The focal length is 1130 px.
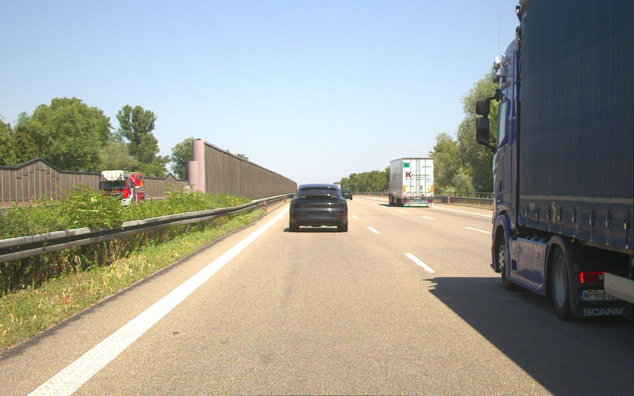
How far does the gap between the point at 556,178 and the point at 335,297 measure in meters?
3.83

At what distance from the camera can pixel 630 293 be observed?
11.0m

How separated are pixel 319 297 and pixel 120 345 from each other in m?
5.22

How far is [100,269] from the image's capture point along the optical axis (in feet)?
62.7

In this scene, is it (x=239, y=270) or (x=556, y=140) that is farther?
(x=239, y=270)

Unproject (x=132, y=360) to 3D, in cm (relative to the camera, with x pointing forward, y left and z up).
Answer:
(981, 158, -144)

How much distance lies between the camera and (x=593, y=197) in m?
11.6

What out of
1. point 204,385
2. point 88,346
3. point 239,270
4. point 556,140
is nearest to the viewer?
point 204,385

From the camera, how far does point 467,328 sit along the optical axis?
1228cm

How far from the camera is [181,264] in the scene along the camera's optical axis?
2165 centimetres

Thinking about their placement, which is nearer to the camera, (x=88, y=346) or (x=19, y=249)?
(x=88, y=346)

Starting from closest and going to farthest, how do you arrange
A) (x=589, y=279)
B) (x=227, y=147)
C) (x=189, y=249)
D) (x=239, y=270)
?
1. (x=589, y=279)
2. (x=239, y=270)
3. (x=189, y=249)
4. (x=227, y=147)

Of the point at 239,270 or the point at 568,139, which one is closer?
the point at 568,139

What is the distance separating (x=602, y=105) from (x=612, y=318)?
208 cm

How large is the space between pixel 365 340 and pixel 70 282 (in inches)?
279

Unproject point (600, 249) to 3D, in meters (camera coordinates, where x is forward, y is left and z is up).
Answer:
(11.41, -2.88, -0.56)

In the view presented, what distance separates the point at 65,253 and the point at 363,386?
10.7m

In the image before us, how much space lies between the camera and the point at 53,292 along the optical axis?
1537 cm

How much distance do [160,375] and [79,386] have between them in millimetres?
758

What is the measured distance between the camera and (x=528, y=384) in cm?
888

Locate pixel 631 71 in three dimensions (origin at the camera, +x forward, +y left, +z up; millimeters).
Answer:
(10194, -2857, 1100)

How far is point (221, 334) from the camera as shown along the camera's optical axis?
11.7 meters

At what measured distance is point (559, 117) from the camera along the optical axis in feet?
42.1
